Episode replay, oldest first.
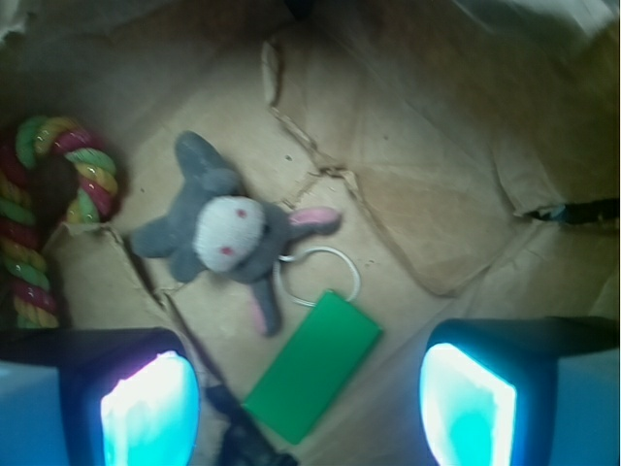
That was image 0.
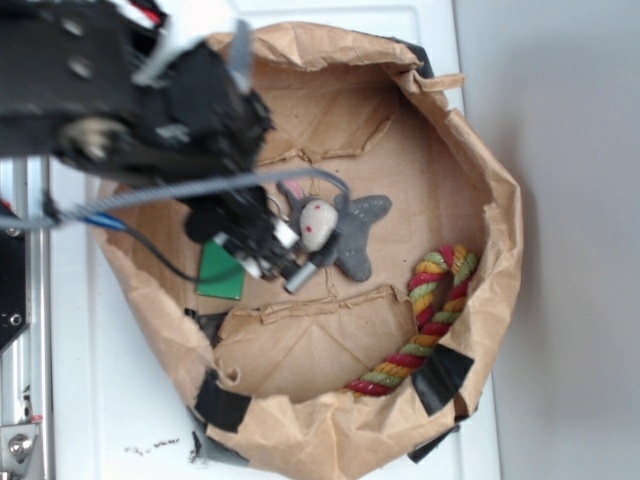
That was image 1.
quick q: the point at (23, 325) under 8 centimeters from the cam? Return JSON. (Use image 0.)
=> {"estimate": false}
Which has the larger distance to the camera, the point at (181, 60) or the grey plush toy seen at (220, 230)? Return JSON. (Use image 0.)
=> {"estimate": "point at (181, 60)"}
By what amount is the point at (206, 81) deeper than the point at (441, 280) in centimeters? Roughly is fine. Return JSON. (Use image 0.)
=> {"estimate_cm": 3}
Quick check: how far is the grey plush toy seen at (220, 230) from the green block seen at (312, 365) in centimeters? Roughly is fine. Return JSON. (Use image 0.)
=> {"estimate_cm": 7}
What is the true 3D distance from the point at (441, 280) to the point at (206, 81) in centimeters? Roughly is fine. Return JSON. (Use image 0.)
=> {"estimate_cm": 15}
